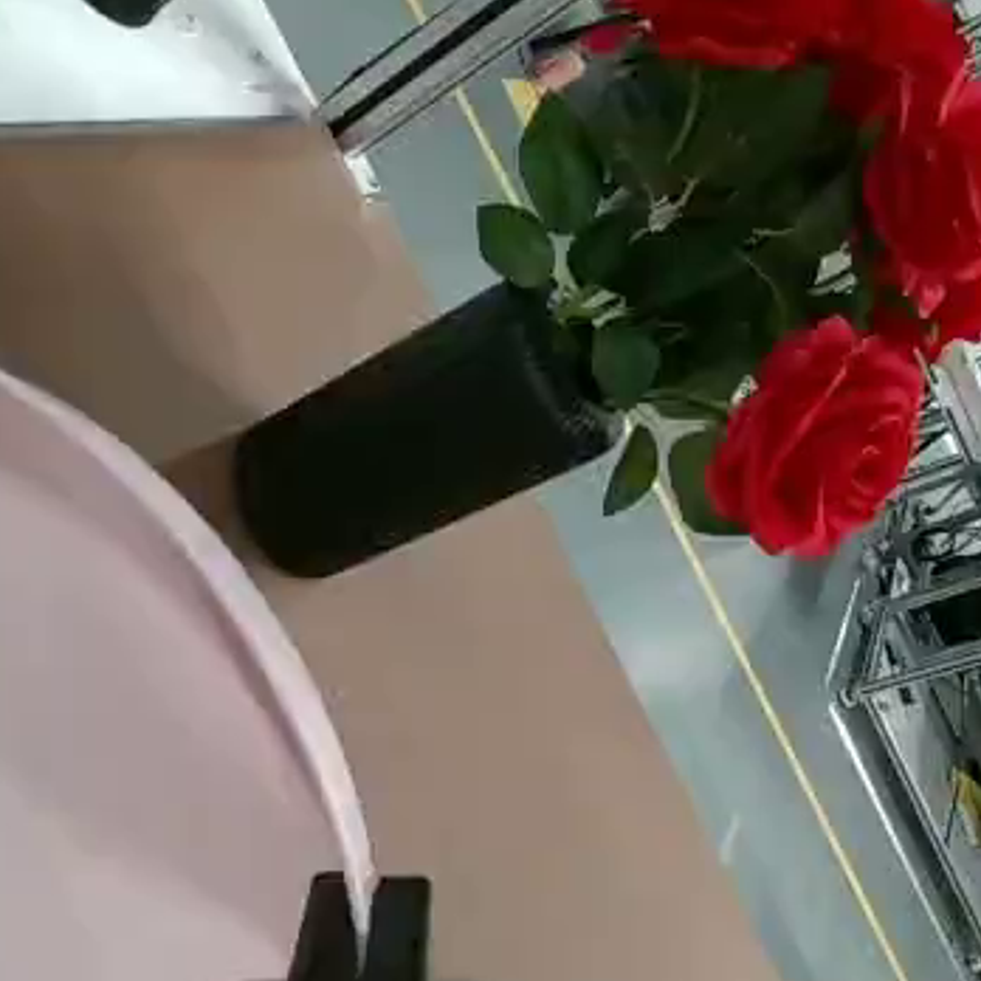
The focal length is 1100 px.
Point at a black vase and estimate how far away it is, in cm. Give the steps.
Pixel: (474, 407)
Opposite edges: (366, 361), (456, 521)
Apparent size = √((456 − 366)² + (521 − 361)²) = 184 px
Real size ≈ 9.0 cm
Distance = focal length × real size ÷ apparent size = 1100 × 9.0 ÷ 184 = 53.8 cm
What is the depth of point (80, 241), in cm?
55.5
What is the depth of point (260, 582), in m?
0.57
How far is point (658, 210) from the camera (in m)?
0.47
